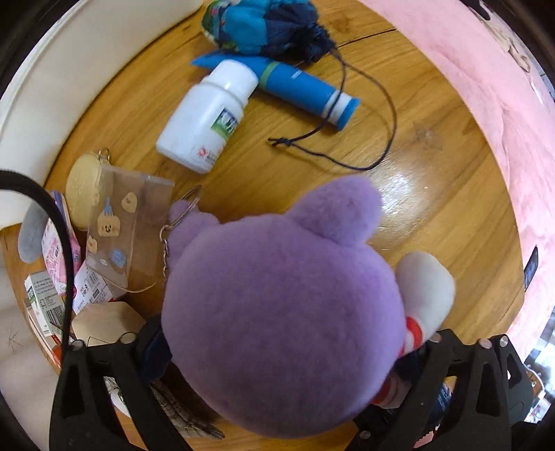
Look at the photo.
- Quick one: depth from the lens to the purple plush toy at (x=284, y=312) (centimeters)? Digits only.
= 5.0
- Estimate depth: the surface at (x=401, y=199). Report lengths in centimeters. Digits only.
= 14.6
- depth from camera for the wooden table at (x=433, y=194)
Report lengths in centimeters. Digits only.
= 14.2
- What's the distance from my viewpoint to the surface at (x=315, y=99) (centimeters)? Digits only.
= 13.1
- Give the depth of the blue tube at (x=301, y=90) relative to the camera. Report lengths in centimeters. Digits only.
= 13.0
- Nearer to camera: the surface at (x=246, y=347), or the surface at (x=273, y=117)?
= surface at (x=246, y=347)
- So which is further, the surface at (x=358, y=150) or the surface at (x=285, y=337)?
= surface at (x=358, y=150)
